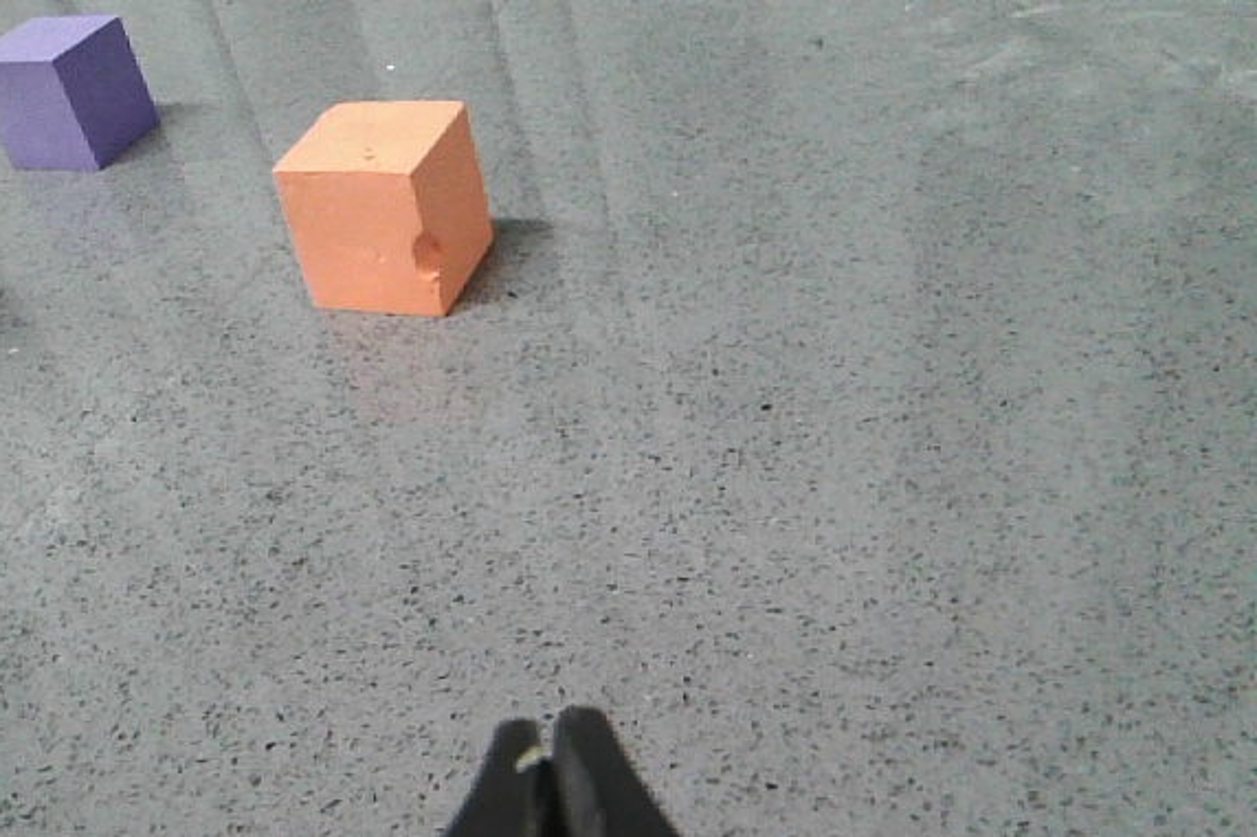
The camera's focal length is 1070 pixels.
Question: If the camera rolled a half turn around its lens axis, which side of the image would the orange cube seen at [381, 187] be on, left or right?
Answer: right

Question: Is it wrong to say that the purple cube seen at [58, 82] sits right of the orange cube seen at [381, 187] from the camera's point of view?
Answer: yes

